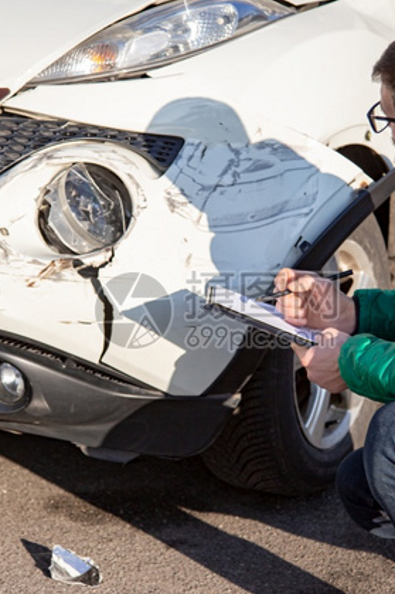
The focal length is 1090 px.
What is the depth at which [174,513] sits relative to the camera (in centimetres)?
306

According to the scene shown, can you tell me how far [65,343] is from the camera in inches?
95.6

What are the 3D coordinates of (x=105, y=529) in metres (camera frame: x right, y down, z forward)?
(-0.25, 0.63, 2.95)

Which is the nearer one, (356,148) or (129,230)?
(129,230)

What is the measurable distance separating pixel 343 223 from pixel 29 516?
118cm

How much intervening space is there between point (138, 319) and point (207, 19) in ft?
2.74

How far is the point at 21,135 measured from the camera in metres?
2.50

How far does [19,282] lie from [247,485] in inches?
40.0

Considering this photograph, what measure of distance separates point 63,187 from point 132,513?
3.46 feet

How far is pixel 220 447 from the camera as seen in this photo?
293 cm

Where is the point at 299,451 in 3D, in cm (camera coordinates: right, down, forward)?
(27, 42, 292)

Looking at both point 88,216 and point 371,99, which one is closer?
point 88,216

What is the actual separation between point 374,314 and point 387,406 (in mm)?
356

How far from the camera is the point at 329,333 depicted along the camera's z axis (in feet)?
7.54

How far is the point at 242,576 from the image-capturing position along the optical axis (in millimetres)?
2765

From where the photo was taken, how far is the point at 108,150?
246 centimetres

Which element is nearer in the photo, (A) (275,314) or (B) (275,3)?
(A) (275,314)

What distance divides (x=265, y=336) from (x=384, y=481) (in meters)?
0.53

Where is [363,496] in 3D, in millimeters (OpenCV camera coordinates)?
(374, 451, 2450)

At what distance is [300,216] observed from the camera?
8.55 ft

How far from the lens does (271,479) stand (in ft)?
9.79
